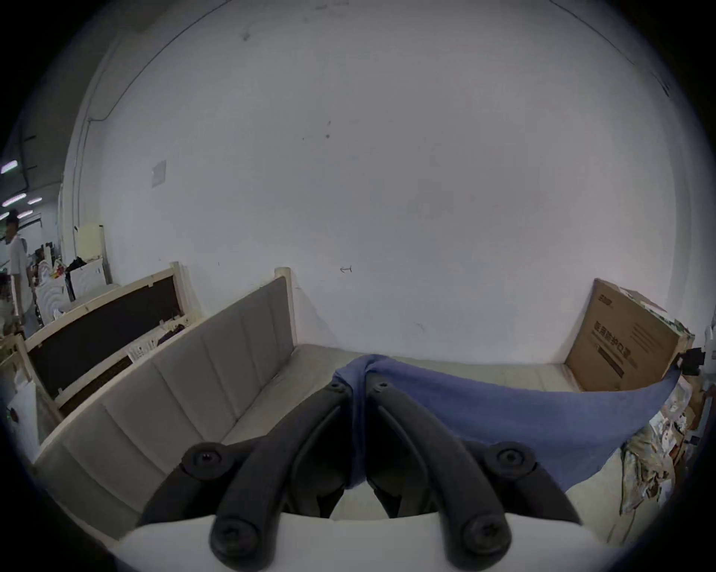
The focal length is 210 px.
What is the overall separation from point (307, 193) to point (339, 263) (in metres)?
0.31

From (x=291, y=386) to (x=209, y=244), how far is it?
836mm

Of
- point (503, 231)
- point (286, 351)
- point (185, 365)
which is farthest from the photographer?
point (286, 351)

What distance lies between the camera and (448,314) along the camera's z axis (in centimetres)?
82.7

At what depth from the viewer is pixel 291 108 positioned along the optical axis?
647 millimetres

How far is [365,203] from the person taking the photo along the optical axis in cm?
74.8

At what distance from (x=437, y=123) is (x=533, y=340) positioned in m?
1.04

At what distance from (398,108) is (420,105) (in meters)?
0.08

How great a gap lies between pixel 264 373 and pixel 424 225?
0.81 meters

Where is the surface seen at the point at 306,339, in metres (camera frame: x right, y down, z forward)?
(-0.253, 0.257, 1.002)

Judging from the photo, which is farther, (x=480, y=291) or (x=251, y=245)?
(x=251, y=245)

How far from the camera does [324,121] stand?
0.66 meters

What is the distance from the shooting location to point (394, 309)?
0.86m

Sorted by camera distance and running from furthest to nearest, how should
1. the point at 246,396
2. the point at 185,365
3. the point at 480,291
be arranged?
the point at 480,291
the point at 246,396
the point at 185,365

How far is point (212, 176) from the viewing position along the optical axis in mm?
807

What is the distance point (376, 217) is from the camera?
0.76 meters

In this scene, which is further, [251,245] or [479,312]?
[251,245]

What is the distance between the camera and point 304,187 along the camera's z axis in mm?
766

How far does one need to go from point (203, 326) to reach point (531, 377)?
1.28 meters

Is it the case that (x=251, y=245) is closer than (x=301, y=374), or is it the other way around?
(x=301, y=374)

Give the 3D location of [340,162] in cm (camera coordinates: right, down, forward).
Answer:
(-6.6, -47.2, 70.9)

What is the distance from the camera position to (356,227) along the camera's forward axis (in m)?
0.79

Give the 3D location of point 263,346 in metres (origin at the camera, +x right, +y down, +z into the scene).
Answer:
(-0.345, 0.216, 0.709)
